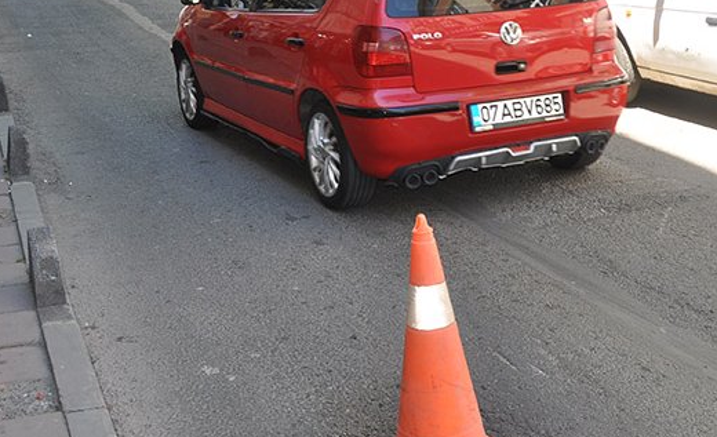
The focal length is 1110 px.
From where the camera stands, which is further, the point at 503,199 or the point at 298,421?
the point at 503,199

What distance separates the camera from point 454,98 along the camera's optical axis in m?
6.01

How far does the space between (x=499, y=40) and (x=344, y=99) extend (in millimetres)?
910

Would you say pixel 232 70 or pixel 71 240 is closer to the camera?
pixel 71 240

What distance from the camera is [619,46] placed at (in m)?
8.93

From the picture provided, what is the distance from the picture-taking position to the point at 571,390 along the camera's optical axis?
4219 millimetres

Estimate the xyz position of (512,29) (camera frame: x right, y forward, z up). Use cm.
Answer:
(84, 605, 104)

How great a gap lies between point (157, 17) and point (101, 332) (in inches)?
464

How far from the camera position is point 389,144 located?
5995 millimetres

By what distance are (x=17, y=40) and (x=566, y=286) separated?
11.1m

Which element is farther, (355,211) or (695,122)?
(695,122)

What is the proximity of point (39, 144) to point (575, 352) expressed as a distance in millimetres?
5556

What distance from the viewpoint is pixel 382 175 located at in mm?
6182

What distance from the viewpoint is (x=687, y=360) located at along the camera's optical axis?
174 inches

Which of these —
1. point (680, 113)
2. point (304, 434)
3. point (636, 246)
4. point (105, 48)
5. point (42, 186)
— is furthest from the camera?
point (105, 48)

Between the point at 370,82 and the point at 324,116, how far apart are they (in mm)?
611

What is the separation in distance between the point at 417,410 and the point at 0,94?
7.31 m

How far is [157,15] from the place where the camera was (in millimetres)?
16398

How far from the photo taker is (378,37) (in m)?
5.88

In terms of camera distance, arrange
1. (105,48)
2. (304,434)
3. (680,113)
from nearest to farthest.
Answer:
(304,434) → (680,113) → (105,48)

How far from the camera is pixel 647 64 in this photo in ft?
28.3

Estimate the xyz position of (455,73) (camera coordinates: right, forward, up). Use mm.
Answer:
(527, 5993, 783)

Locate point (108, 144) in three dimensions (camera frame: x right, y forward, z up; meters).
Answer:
(-1.88, 8.69, 0.56)
